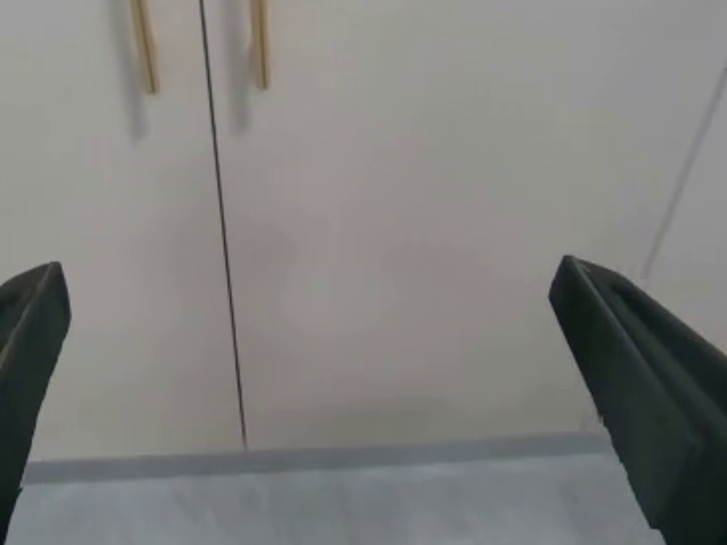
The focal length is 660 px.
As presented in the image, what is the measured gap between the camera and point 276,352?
0.673 meters

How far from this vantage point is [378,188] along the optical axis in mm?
574

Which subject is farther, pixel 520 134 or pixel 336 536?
pixel 336 536

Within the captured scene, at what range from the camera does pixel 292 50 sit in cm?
48.7

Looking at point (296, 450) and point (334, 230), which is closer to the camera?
point (334, 230)

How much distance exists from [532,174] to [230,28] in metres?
0.288

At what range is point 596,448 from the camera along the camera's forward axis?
3.044 feet

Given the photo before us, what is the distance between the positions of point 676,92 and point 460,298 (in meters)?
0.253

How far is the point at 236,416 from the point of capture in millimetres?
724

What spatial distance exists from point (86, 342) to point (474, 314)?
39.9cm

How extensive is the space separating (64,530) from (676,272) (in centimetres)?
77.6

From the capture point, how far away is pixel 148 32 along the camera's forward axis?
0.446 metres

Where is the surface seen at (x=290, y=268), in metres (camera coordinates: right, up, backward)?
(-0.069, 0.004, -0.610)

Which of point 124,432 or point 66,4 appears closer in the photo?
point 66,4

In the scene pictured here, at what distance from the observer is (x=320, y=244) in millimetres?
599

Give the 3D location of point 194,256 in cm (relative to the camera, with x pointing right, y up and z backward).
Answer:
(-15.5, 1.5, -58.0)

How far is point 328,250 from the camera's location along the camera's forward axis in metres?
0.605

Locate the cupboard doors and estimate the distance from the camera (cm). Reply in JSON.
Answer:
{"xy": [430, 124], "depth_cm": 54.5}
